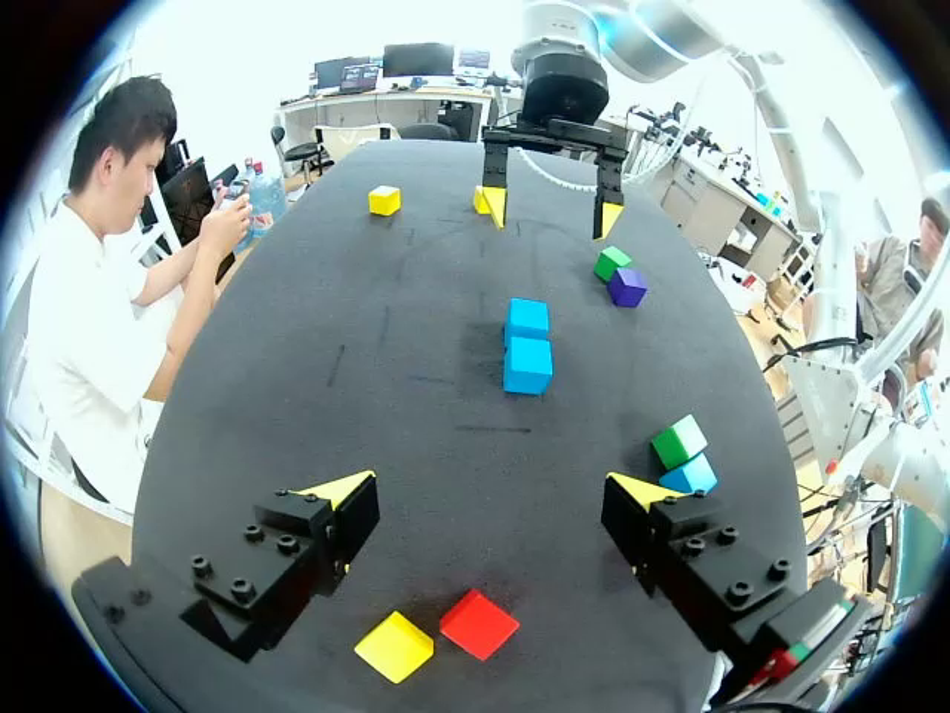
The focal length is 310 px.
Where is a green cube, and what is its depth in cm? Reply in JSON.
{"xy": [680, 441], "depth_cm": 20.1}
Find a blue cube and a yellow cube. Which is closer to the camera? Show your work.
Blue cube: at (529, 363), depth ≈ 22.1 cm
Yellow cube: at (383, 199), depth ≈ 34.3 cm
Comparison: 22.1 < 34.3
Closer: blue cube
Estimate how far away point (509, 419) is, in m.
0.226
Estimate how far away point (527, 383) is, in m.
0.229
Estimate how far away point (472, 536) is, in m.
0.174
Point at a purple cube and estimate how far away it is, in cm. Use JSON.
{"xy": [628, 285], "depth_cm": 29.4}
